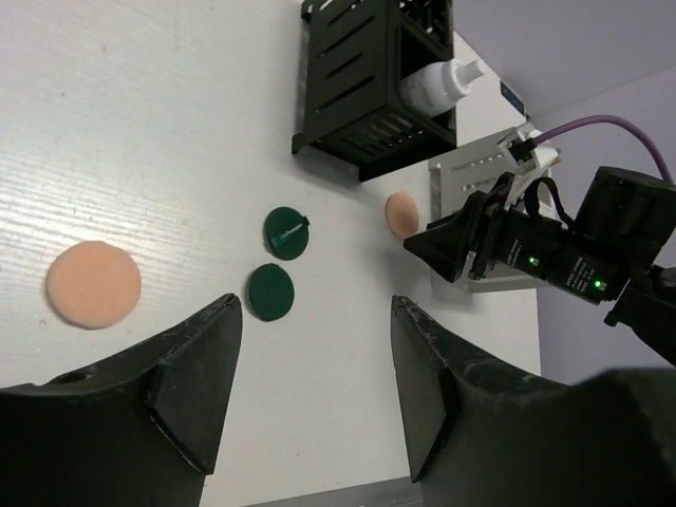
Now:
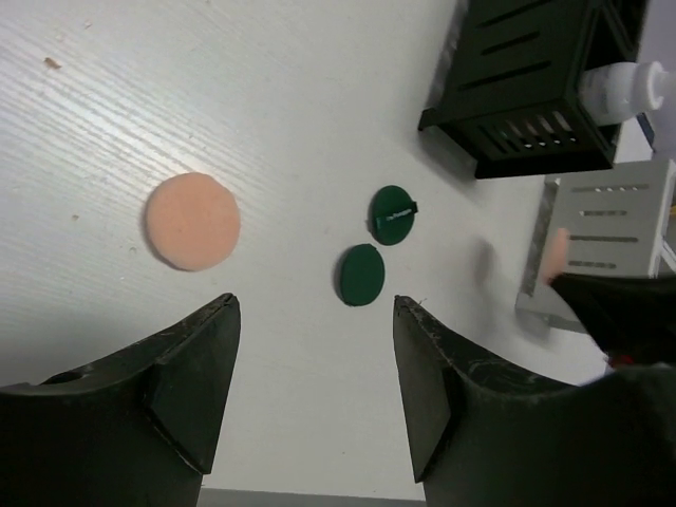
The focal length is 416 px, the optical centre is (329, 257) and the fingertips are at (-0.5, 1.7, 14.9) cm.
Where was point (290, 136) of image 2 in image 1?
[171, 188]
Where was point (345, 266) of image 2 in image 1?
[253, 287]
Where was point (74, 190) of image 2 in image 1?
out of view
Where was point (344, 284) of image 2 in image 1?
[256, 304]
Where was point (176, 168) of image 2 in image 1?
[68, 242]
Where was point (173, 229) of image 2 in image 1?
[77, 295]
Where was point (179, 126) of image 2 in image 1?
[61, 205]
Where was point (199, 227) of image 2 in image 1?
[100, 287]
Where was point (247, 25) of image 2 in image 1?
[105, 105]
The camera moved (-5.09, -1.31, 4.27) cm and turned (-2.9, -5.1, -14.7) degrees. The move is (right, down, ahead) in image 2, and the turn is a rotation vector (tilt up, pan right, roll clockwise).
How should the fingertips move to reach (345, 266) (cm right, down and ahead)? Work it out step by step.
Same point in image 1: (253, 287)
Lens distortion: small
Corrected for the turn = (253, 287) rotated by (2.9, 5.1, 14.7) degrees = (288, 251)
Shift in x = 288 - 345 = -57 px
Pixels from centre = 288 - 329 = -41 px
Depth = (focal length * move right - pixels from centre * move ahead) / shift = (416 * (-5.09) - (-41) * 4.27) / (-57) = (-2117.44 - (-175.07)) / (-57) = -1942.37 / (-57) = 34.1 cm
Right of the camera = (x - centre x) * depth / focal length = (345 - 329) * 34.1 / 416 = 1.3 cm
Down from the camera = (y - centre y) * depth / focal length = (266 - 257) * 34.1 / 416 = 0.7 cm
Offset = (right, down, depth) - fingertips = (1.3, 0.7, 34.1) - (-0.5, 1.7, 14.9) = (1.8, -1.0, 19.2) cm
Is that point where the fingertips would close? no
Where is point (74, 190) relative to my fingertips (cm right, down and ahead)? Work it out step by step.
Same point in image 1: out of view, so can't triangulate
Depth ≈ 22.3 cm
Right of the camera ≈ -13.9 cm
Down from the camera ≈ -3.6 cm
Offset = (right, down, depth) - fingertips = (-13.9, -3.6, 22.3) - (-0.5, 1.7, 14.9) = (-13.4, -5.3, 7.4) cm
Is that point where the fingertips would close? no
